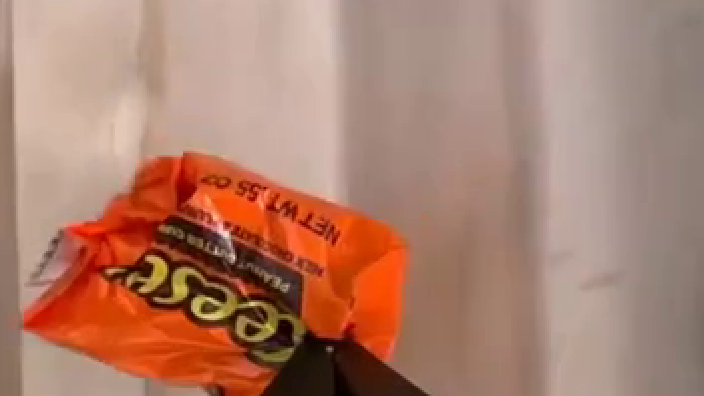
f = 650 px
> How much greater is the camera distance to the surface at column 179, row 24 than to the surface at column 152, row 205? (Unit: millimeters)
About 46 mm
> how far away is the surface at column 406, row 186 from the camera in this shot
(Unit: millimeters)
About 150 mm
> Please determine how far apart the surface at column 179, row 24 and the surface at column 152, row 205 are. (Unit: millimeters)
About 64 mm
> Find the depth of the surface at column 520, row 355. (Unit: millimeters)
About 144 mm
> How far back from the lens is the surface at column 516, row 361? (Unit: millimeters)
About 144 mm
